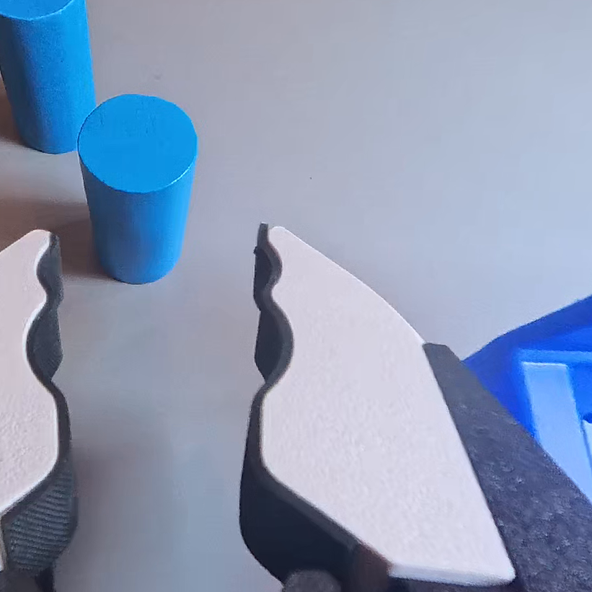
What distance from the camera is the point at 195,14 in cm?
23.2

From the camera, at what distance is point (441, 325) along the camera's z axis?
0.687 ft

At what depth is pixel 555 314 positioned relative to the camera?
0.471 ft

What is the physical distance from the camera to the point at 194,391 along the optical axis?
0.179 m

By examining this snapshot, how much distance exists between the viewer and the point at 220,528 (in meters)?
0.168

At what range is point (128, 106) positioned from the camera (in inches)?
5.45

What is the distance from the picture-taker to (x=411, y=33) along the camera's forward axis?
0.255 meters

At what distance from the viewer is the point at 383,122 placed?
0.234 meters

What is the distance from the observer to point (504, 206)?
9.19 inches
